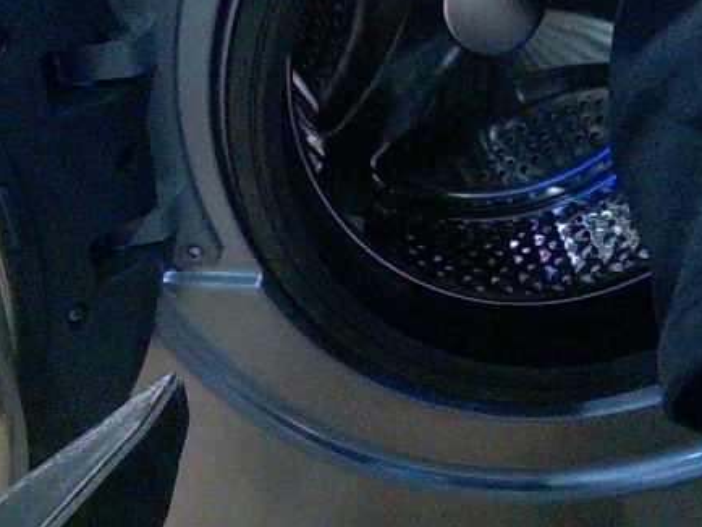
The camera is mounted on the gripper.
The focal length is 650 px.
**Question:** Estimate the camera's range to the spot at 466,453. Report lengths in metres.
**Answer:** 0.440 m

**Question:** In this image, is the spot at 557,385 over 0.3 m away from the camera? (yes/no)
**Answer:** yes

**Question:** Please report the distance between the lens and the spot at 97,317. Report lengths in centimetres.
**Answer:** 30.0 cm

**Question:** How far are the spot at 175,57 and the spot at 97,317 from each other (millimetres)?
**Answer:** 125 mm

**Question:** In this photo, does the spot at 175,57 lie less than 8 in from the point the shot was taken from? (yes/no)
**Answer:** no

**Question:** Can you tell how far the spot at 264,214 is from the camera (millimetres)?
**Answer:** 355 mm

